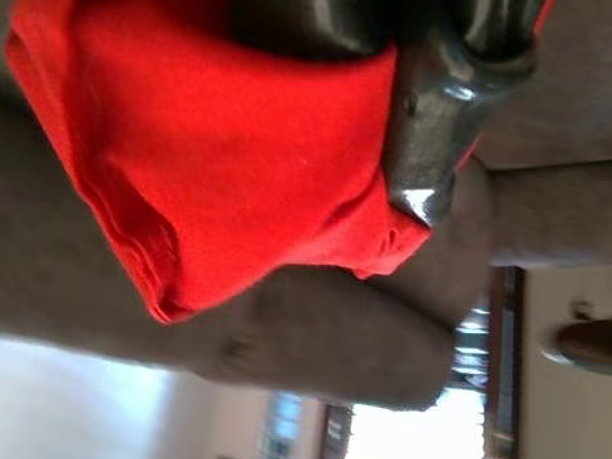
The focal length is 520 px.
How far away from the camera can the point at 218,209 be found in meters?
0.068

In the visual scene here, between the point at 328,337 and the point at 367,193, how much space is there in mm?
769

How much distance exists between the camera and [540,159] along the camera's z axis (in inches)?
37.91

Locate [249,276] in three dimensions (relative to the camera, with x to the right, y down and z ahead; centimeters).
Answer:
(-0.8, 0.7, 7.8)

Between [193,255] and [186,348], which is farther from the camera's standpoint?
[186,348]

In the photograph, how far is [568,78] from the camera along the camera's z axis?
2.440 feet

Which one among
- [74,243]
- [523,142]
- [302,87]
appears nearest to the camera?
[302,87]

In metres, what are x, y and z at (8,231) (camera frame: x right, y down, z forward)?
(-0.255, 0.002, 0.461)

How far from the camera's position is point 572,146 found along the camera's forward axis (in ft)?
2.916

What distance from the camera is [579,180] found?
96.4cm

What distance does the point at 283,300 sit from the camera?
2.537 feet

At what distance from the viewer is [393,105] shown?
6.2 centimetres

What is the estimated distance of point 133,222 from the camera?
7.4cm

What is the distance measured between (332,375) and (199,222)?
0.822m

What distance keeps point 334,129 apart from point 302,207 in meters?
0.012

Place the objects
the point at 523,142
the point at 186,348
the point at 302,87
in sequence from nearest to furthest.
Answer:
1. the point at 302,87
2. the point at 186,348
3. the point at 523,142

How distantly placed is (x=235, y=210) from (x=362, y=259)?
26 mm

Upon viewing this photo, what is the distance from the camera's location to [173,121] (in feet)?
0.202

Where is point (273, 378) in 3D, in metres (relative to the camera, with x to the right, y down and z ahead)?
(-0.050, 0.230, 0.804)

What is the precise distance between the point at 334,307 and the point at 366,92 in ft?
2.552

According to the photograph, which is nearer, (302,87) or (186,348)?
(302,87)

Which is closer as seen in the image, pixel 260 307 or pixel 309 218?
pixel 309 218

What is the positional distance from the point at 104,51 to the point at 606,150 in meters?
0.999
